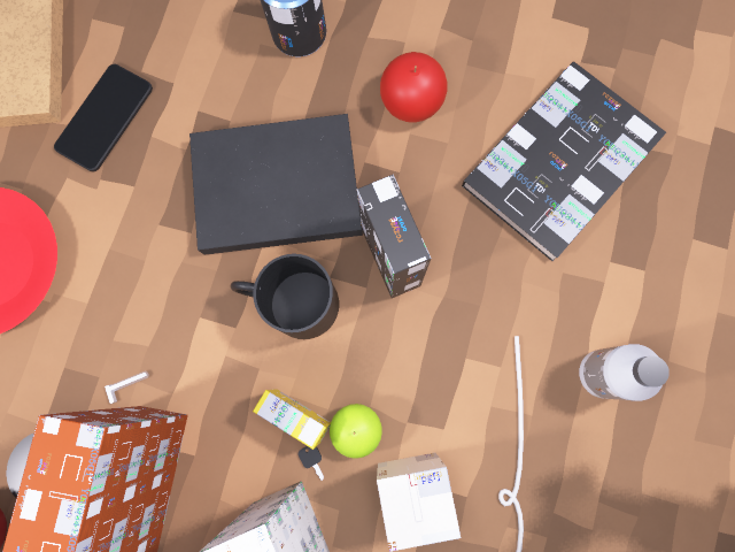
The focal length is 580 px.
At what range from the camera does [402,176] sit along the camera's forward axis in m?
0.75

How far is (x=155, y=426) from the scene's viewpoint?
0.60 meters

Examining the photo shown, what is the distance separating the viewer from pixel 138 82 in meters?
0.77

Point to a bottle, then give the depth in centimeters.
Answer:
(624, 373), 59.2 centimeters

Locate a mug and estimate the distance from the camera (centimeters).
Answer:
(293, 296), 72.0 centimeters

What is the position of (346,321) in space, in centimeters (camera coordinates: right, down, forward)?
(-2.6, 5.6, 71.6)

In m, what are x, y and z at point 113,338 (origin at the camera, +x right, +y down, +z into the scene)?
(-0.314, 0.077, 0.720)

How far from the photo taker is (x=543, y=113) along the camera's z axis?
737 millimetres

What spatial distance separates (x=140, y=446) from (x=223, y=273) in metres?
0.24

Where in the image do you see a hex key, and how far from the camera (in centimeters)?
[123,384], 70.2 centimeters

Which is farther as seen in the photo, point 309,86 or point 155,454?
point 309,86

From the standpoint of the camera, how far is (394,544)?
552 mm

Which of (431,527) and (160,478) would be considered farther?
(160,478)

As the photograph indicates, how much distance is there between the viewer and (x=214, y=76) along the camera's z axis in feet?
2.56

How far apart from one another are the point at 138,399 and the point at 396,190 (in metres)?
0.41

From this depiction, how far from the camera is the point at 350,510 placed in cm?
67.6

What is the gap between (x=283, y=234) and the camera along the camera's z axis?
70.8cm

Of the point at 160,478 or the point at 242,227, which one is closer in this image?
the point at 160,478

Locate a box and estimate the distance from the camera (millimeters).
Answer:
(292, 418), 625 millimeters

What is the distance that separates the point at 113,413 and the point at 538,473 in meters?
0.47

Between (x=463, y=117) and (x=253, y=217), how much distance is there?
0.988 ft
